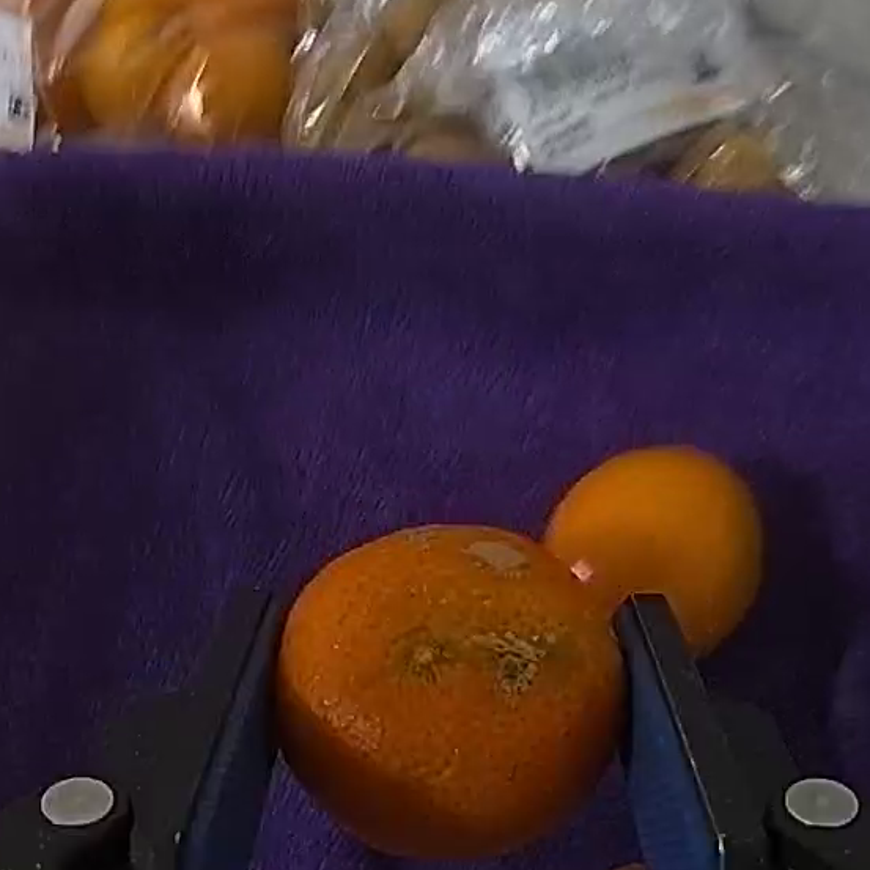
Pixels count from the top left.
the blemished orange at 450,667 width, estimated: 3.7 cm
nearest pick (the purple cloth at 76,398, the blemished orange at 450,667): the blemished orange
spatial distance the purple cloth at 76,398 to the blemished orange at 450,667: 13.3 cm
